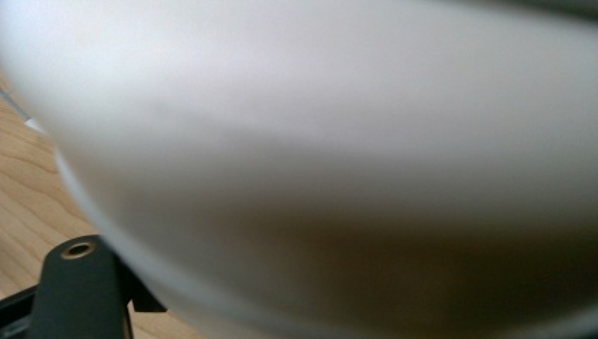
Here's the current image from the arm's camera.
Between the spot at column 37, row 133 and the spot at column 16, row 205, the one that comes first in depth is the spot at column 16, row 205.
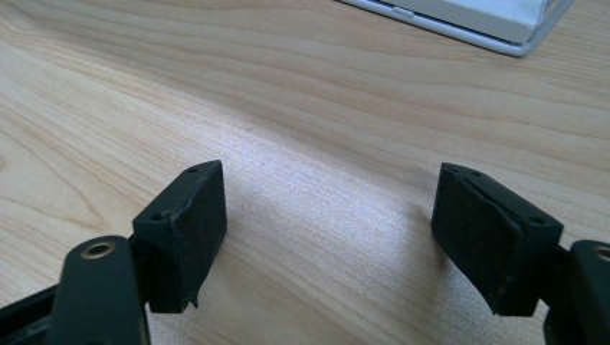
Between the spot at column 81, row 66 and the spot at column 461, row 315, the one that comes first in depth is the spot at column 461, row 315.
